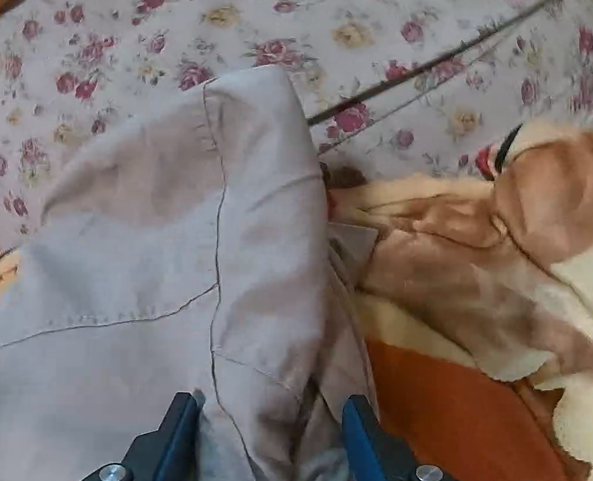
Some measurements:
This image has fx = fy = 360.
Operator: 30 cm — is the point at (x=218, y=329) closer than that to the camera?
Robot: Yes
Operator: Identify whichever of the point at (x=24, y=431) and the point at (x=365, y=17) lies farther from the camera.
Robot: The point at (x=365, y=17)
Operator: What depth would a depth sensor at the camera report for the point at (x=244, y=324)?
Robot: Approximately 11.0 cm
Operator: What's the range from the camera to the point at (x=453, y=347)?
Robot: Approximately 15.5 cm
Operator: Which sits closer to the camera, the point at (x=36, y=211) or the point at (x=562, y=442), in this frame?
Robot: The point at (x=562, y=442)
